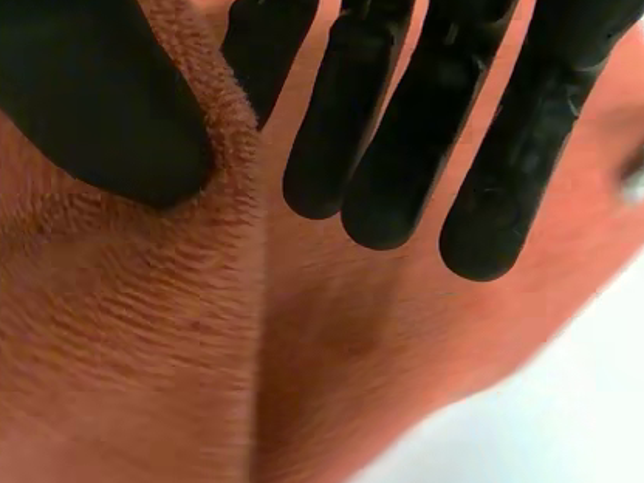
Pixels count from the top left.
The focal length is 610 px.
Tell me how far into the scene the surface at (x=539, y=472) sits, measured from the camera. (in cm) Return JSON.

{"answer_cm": 20.4}

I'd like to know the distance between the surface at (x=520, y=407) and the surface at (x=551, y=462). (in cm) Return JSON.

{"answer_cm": 2.1}

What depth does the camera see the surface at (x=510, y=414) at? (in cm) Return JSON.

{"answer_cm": 20.4}

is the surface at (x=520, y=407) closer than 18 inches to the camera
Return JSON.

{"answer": true}

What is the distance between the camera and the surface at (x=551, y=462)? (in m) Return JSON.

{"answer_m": 0.206}

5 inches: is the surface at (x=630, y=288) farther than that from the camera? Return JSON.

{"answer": true}

